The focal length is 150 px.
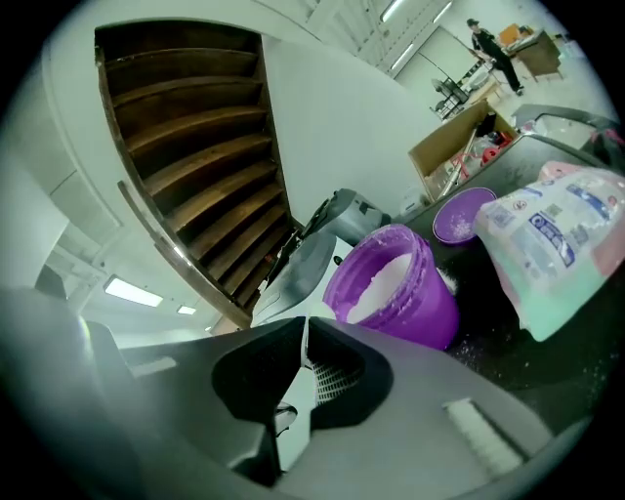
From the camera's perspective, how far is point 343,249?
660 mm

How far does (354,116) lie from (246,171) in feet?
3.383

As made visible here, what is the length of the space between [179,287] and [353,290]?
350.5 centimetres

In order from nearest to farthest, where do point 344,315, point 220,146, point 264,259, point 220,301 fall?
point 344,315, point 220,146, point 220,301, point 264,259

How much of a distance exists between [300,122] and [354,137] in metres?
0.503

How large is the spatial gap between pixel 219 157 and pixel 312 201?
3.355 ft

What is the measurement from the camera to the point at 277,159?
1.368 meters

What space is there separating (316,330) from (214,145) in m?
1.336

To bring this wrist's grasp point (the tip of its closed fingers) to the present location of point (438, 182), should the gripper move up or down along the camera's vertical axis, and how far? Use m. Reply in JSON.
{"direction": "up", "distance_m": 0.363}

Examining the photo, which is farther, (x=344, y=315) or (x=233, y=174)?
(x=233, y=174)

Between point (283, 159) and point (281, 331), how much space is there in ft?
5.366

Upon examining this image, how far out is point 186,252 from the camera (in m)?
0.838

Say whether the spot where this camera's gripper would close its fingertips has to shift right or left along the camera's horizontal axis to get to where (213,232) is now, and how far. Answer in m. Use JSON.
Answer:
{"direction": "left", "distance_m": 0.789}

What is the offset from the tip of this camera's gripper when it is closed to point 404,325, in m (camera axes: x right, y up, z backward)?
(0.093, -0.019, -0.006)

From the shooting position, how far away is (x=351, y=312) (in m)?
0.232

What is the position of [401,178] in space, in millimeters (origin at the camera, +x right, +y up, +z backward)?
(805, 609, -1115)

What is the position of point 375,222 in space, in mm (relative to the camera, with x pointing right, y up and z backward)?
(483, 186, -1042)

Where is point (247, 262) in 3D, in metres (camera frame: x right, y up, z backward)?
(-0.699, -0.169, -1.550)

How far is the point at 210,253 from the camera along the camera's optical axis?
1072 mm

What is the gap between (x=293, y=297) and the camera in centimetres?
47.8

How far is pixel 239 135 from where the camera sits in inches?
39.80

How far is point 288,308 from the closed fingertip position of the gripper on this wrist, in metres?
0.408

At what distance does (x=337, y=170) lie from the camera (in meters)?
1.288

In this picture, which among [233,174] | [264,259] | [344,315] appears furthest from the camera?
[264,259]

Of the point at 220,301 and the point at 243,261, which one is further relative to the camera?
the point at 243,261

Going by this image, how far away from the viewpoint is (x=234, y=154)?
96.4 cm

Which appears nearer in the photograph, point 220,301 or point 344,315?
point 344,315
